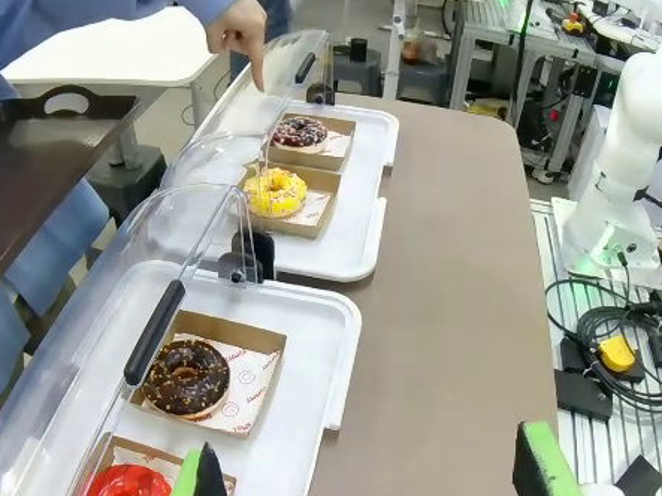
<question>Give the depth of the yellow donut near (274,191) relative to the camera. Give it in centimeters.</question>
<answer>around 79.2cm</answer>
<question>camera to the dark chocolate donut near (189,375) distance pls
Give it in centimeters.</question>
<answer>around 53.9cm</answer>
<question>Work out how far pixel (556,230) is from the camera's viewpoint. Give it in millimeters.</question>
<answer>around 1053mm</answer>
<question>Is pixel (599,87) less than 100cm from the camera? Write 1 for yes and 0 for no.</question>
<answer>0</answer>
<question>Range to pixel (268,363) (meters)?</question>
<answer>around 0.583m</answer>
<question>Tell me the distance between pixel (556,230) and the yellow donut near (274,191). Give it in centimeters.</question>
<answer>around 60.8cm</answer>
